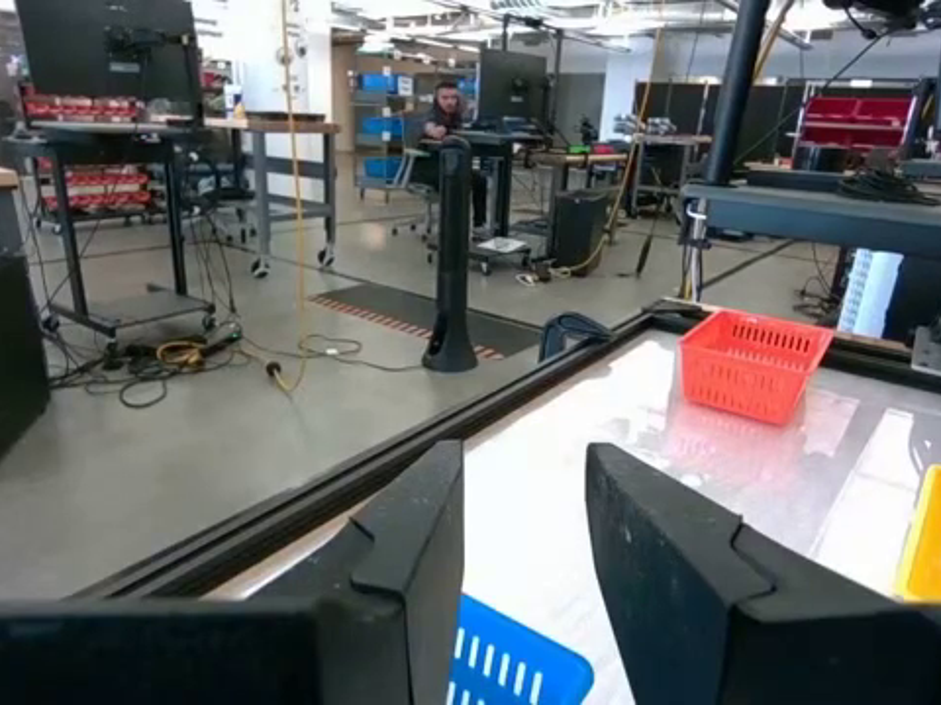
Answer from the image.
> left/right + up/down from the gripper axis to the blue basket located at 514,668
0.6cm to the right / 13.4cm down
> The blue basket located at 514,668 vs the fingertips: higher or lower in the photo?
Lower
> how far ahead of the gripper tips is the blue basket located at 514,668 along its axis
Approximately 8.6cm
